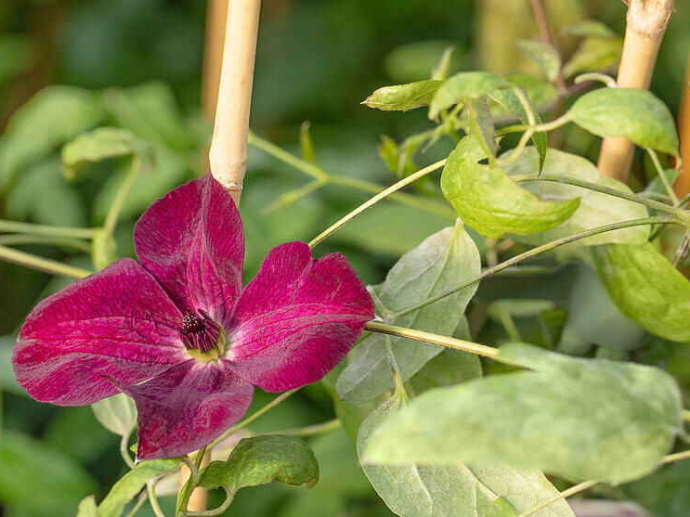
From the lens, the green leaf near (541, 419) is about 27 cm away.
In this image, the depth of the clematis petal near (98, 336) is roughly 35 cm.
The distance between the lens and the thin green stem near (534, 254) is 34 cm.
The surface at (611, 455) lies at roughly 27 cm from the camera.
